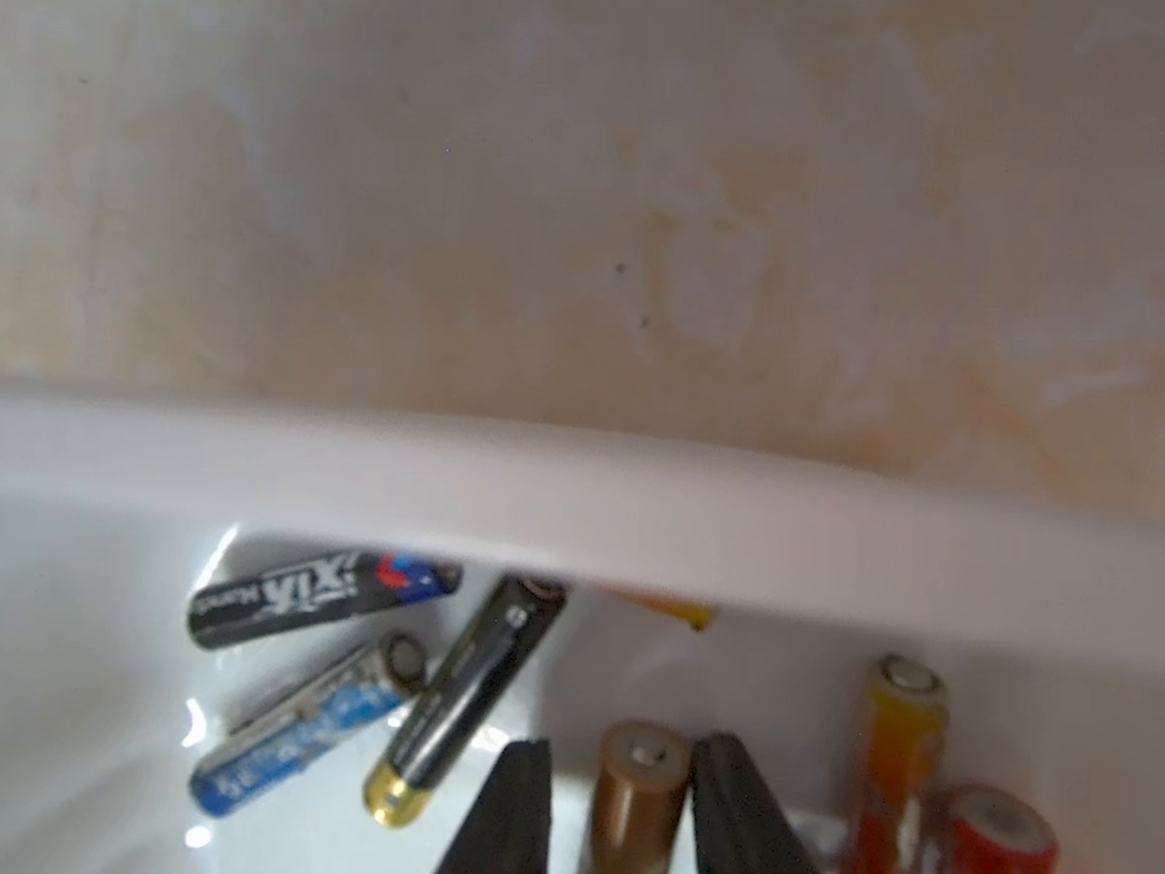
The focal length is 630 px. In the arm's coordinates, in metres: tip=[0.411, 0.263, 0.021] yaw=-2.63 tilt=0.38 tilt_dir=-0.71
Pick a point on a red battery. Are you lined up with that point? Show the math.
Red battery: pixel (999, 847)
Where the gripper would land: (618, 789)
Gap right in the picture ≈ 0.050 m
Gap up in the picture ≈ 0.004 m
Picture right, in the arm's axes = (cos(yaw), sin(yaw)) = (cos(-2.63), sin(-2.63)) = (-0.872, -0.490)
Picture up, in the arm's axes = (-sin(yaw), cos(yaw)) = (0.490, -0.872)
Move = gap right × picture right + gap up × picture up = 0.050 × (-0.872, -0.490) + 0.004 × (0.490, -0.872) = (-0.042, -0.028) m
Target = tip + move = (0.411, 0.263) + (-0.042, -0.028) = (0.369, 0.235) m
Length of the move = √((-0.042)² + (-0.028)²) = 0.050 m
Lined up (within 0.02 m)? 0.050 ≥ 0.02, so no
